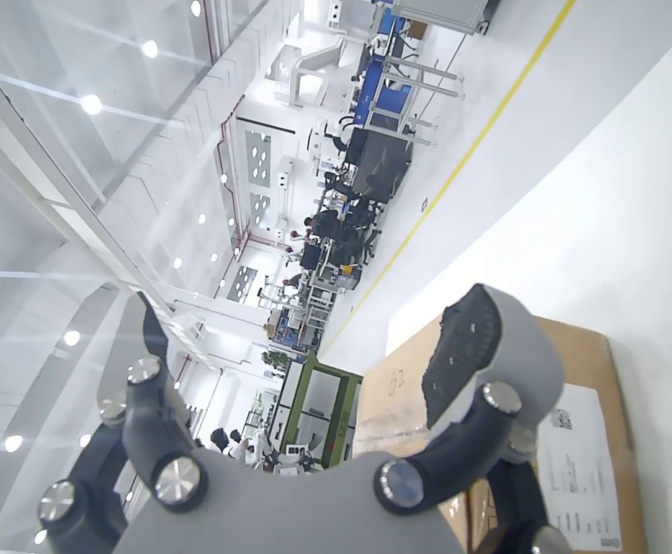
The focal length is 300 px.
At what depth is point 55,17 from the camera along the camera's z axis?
7.741ft

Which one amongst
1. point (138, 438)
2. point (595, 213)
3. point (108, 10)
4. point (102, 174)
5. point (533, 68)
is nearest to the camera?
point (138, 438)

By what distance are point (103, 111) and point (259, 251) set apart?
368.1 cm

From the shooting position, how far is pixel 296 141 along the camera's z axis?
5.821 metres

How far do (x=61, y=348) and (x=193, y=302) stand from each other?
2.555 meters

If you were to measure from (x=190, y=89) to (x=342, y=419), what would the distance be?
17.632 ft

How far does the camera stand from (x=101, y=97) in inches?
125.04

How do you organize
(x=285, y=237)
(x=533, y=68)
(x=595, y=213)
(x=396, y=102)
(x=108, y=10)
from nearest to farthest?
(x=595, y=213) → (x=533, y=68) → (x=108, y=10) → (x=396, y=102) → (x=285, y=237)

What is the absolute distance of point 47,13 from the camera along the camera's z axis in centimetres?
228.3

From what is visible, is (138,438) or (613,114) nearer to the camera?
(138,438)

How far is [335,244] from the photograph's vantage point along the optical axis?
213.73 inches

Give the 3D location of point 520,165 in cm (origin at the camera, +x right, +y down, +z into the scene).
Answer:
(106.6, -64.1, 177.8)

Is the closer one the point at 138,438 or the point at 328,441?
the point at 138,438

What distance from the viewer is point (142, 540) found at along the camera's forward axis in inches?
1.71

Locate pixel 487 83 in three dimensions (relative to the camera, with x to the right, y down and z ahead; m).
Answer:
(1.279, -1.636, 2.547)

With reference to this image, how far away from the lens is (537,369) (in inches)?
2.90

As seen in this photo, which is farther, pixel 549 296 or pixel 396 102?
pixel 396 102

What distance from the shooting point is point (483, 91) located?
258.5 cm

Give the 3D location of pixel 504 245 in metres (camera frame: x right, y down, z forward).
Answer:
(0.290, -0.053, 0.536)

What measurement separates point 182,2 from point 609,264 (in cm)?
571.9

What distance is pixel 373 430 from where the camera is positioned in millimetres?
426

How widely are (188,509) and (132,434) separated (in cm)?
2.4

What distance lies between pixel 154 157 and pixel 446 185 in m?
4.038
